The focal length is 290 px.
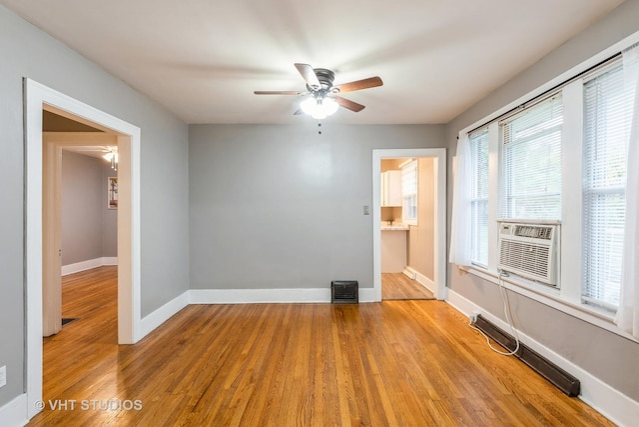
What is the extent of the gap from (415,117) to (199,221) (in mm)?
3378

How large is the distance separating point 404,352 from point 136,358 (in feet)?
8.10

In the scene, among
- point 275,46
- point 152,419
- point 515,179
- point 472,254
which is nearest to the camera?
point 152,419

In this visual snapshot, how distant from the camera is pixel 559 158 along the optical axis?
2.28 metres

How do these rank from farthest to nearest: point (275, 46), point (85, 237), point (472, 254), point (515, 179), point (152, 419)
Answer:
point (85, 237)
point (472, 254)
point (515, 179)
point (275, 46)
point (152, 419)

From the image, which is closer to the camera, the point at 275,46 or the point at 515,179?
the point at 275,46

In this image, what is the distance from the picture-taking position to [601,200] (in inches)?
77.0

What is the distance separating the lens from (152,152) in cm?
327

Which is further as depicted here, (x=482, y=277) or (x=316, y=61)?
(x=482, y=277)

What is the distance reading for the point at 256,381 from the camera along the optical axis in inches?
88.9

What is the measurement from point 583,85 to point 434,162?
94.3 inches

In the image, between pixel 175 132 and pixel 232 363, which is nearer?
pixel 232 363

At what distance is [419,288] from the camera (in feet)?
15.9

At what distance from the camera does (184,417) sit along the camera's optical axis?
1864mm

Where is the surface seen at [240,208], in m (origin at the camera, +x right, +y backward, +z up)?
(-1.16, -4.21, 0.07)

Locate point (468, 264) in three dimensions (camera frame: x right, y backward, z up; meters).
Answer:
(1.81, -3.50, -0.62)

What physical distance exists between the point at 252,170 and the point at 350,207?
1.54m

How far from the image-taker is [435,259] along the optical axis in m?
4.29

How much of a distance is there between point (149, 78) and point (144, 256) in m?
1.80

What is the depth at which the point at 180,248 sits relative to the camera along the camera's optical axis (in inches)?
156

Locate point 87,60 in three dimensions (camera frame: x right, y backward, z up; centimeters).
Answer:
(-189, -236, 125)

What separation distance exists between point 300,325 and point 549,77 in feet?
10.9

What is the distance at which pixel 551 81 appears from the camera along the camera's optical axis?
2289mm
